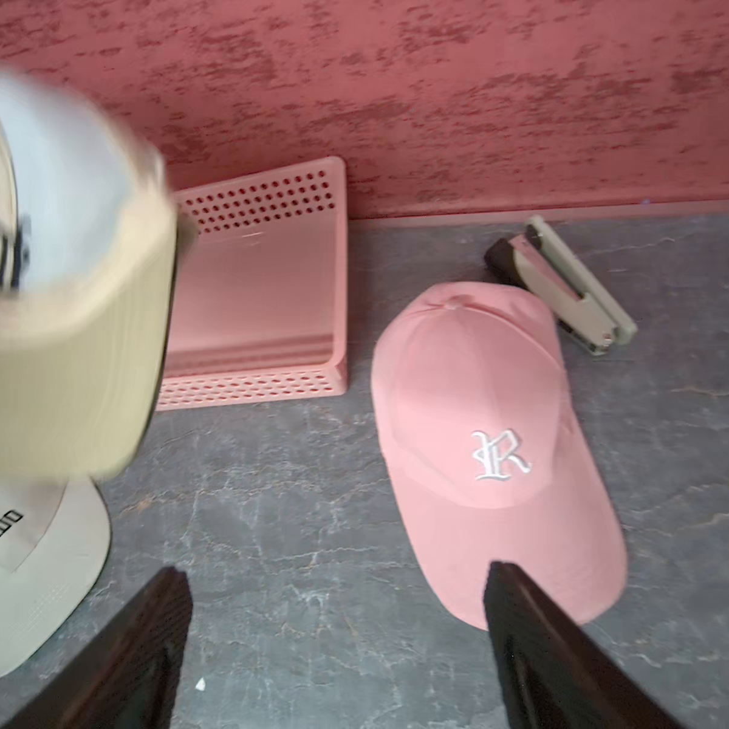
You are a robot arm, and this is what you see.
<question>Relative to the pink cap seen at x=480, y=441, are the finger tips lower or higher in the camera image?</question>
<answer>Lower</answer>
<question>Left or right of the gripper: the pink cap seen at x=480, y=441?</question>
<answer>Right</answer>
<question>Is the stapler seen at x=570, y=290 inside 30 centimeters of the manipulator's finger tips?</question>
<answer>No</answer>
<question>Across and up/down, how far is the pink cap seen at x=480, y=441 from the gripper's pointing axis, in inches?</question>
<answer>4.2 inches to the right / 3.8 inches down</answer>
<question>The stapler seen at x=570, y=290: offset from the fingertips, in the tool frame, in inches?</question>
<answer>8.9 inches to the right / 1.3 inches down / 12.5 inches forward</answer>
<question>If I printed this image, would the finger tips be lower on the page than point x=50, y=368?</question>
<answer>Yes</answer>
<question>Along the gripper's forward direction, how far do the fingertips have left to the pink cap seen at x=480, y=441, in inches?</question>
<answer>7.0 inches</answer>
